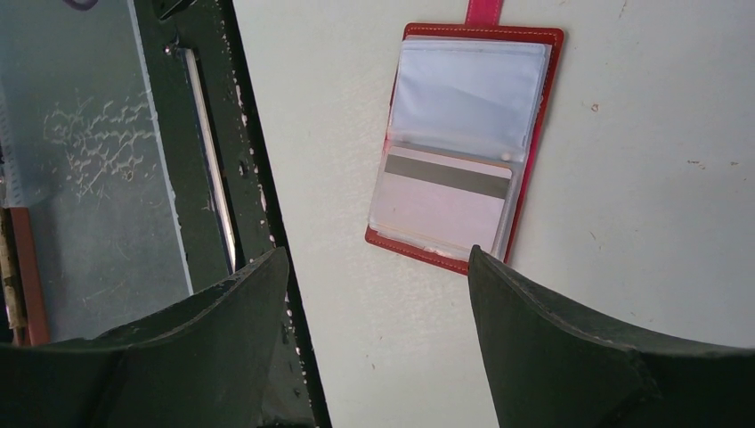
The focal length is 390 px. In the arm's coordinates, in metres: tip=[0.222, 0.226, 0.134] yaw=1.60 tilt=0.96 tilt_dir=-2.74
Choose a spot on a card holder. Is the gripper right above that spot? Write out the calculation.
Card holder: pixel (475, 71)
Going straight down, the gripper lands at: (458, 235)
Error right in the image ~ 0.011 m
Error up in the image ~ 0.104 m
Image right, in the arm's axes = (cos(yaw), sin(yaw)) = (cos(1.60), sin(1.60)) = (-0.029, 1.000)
Image up, in the arm's axes = (-sin(yaw), cos(yaw)) = (-1.000, -0.029)
Move = error right * image right + error up * image up = 0.011 * (-0.029, 1.000) + 0.104 * (-1.000, -0.029) = (-0.104, 0.008) m
New position = tip + move = (0.222, 0.226) + (-0.104, 0.008) = (0.118, 0.234) m
Length of the move = sqrt((-0.104)**2 + 0.008**2) = 0.104 m
Lined up (within 0.02 m)? 0.104 >= 0.02, so no
